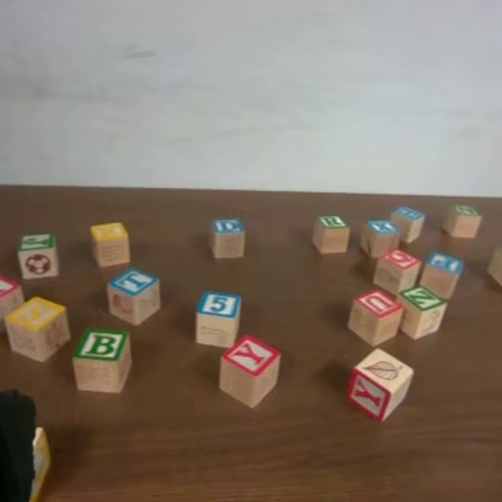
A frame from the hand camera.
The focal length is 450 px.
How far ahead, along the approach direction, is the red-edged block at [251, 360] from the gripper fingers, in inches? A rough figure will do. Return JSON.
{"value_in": 7}
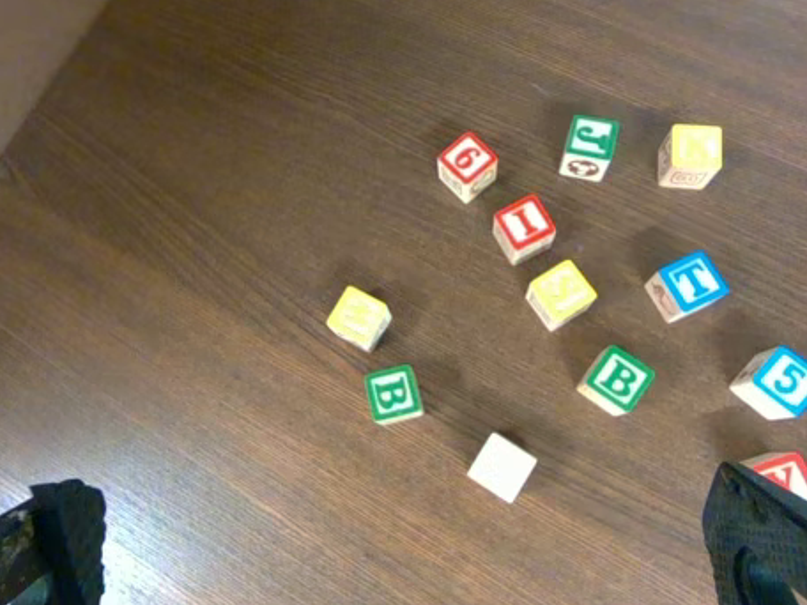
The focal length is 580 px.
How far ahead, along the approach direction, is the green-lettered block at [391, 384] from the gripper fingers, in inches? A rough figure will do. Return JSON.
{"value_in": 9}
